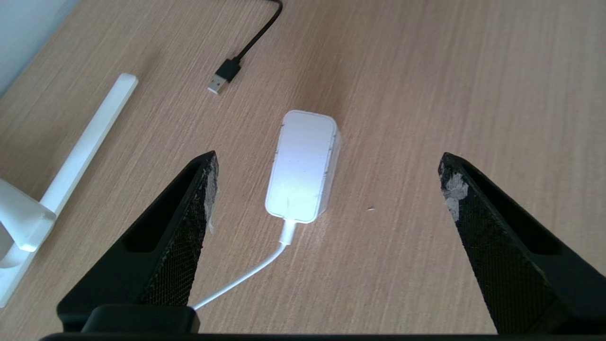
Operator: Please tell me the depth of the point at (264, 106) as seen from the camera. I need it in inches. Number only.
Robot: 9.9
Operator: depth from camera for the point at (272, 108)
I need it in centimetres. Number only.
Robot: 25.0
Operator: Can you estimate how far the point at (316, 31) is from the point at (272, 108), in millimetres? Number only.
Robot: 84
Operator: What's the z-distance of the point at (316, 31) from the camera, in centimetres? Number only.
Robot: 27.0
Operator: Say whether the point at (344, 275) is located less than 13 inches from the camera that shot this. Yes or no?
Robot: Yes
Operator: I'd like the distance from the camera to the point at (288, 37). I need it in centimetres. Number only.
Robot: 27.1
